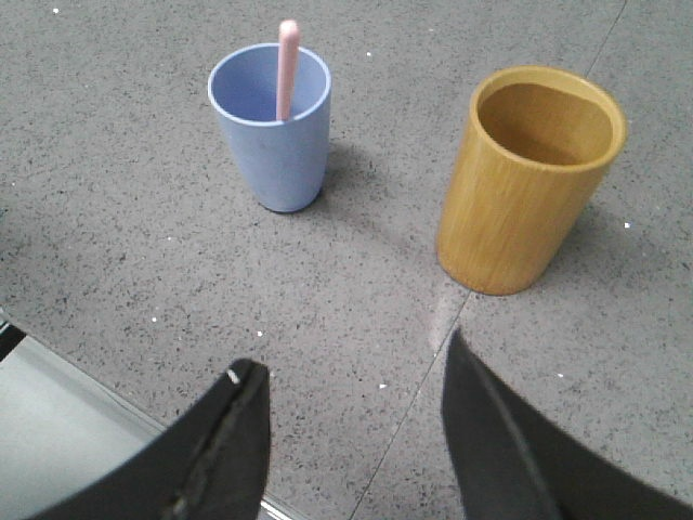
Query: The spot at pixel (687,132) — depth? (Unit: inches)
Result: About 18.2 in.
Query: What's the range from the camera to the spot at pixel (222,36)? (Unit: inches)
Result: Maybe 21.3 in.
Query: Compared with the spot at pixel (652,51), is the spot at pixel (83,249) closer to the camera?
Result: yes
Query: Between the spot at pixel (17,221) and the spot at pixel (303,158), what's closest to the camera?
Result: The spot at pixel (303,158).
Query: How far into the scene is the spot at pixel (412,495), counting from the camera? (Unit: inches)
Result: Roughly 11.9 in from the viewpoint.
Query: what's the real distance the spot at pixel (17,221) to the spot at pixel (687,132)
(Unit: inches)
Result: 21.7 in
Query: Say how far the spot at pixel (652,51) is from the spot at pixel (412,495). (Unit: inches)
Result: The distance is about 18.7 in.
